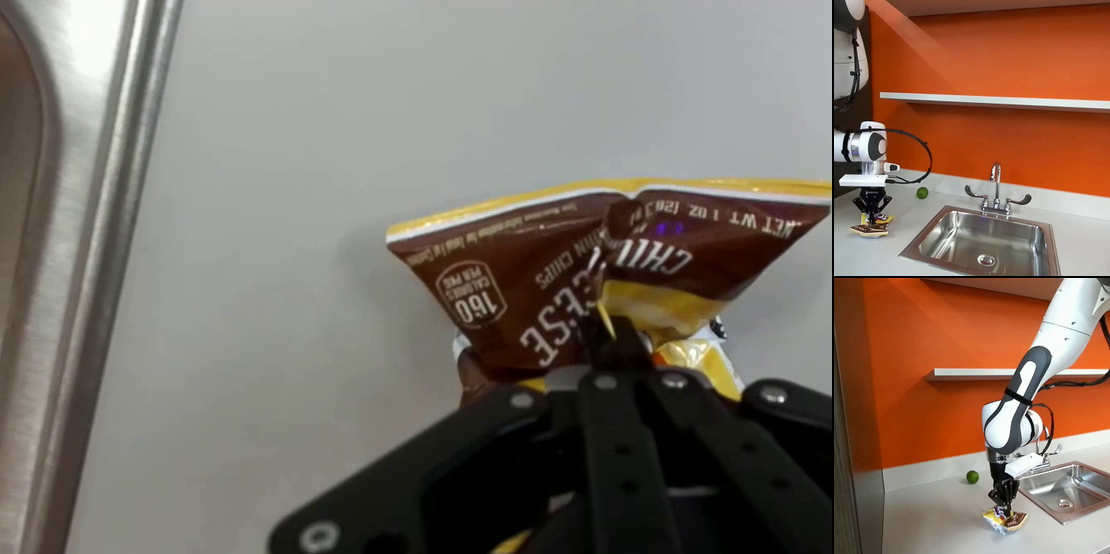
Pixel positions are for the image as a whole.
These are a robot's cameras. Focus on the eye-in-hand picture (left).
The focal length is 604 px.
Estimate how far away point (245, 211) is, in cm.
20.1
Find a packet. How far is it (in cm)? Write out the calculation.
Position in the image: (499, 262)
Edge pixels: (601, 180), (638, 327)
Span in pixels = sqrt((638 - 601)^2 + (327 - 180)^2) = 152 px
Physical span: about 4.1 cm
Depth = focal length * physical span / span in pixels = 604 * 4.1 / 152 = 16.3 cm
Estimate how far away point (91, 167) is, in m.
0.199
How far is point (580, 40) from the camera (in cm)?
18.9
